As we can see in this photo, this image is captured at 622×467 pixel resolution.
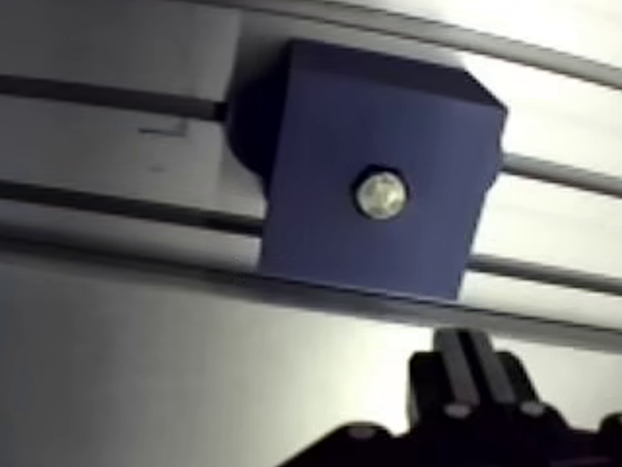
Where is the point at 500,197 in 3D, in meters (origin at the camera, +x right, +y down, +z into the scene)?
(0.085, -0.017, 0.330)

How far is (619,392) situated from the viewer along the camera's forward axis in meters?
0.361

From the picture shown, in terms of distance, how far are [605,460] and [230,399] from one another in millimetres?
269

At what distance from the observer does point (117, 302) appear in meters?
0.338

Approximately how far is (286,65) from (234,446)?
7.61 inches

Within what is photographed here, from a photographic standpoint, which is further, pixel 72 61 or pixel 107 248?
pixel 107 248

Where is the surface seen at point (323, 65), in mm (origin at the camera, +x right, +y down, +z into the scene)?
(4, -58, 253)

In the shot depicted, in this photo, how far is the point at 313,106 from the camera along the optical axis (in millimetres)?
243

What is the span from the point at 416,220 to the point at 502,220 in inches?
3.64

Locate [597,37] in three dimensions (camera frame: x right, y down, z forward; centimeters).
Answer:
(12.4, -8.7, 30.0)

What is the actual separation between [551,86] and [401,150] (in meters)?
0.103

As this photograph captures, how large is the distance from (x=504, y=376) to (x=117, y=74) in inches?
8.78

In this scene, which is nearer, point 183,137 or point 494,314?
point 183,137

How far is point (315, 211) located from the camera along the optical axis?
25.7 cm

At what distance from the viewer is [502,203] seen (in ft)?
1.088

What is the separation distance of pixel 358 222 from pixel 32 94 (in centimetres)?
16.2

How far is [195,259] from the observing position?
34.4cm

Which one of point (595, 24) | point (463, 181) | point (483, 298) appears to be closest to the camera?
point (463, 181)

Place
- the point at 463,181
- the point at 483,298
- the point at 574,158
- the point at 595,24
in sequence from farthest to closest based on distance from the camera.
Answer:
the point at 483,298, the point at 574,158, the point at 595,24, the point at 463,181

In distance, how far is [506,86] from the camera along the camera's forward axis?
1.017 feet

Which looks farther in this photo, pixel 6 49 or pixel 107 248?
pixel 107 248

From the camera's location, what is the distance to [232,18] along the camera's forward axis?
0.299m

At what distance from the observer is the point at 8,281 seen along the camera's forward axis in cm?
33.2
